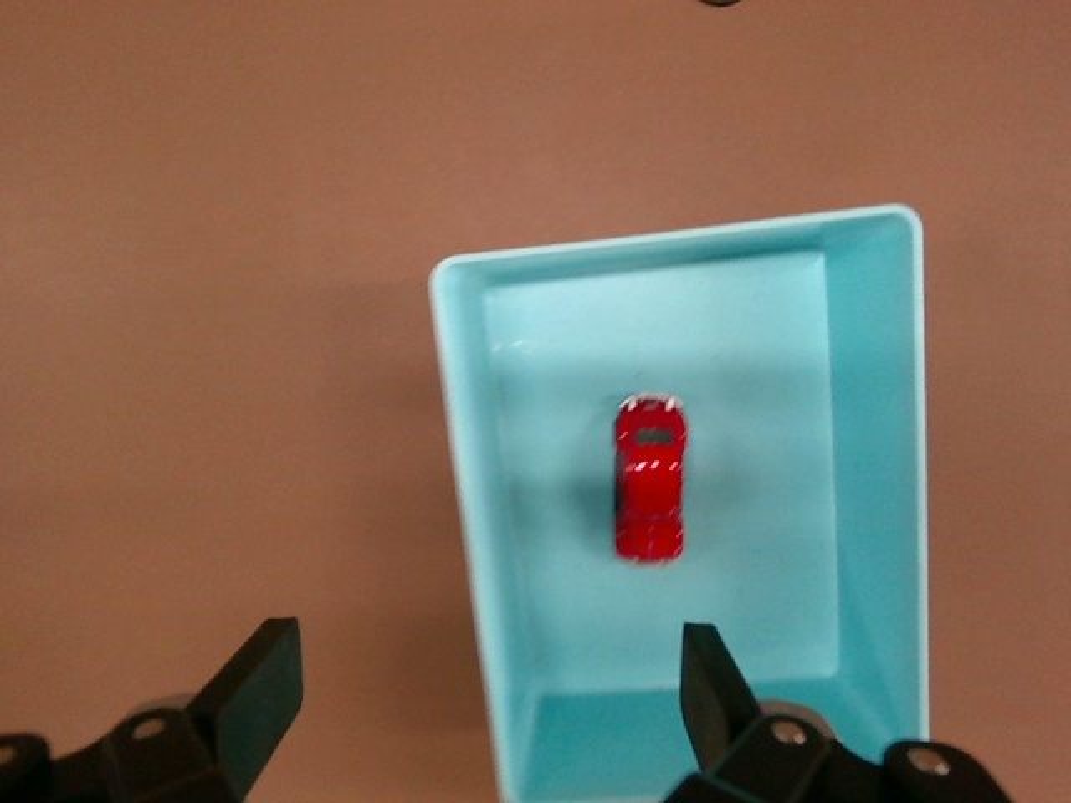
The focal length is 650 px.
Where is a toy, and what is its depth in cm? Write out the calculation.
Position in the image: (650, 477)
Endpoints: (650, 395), (650, 562)
Span in the image = 562 − 395 = 167 px
Real span ≈ 10.8 cm
Distance from the camera = focal length × real span / span in the image = 650 × 10.8 / 167 = 42.0 cm
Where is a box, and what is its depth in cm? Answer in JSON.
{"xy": [467, 499], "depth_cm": 34.7}
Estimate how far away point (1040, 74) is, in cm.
38.4
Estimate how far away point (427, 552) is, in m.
0.46
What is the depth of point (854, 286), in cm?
37.5
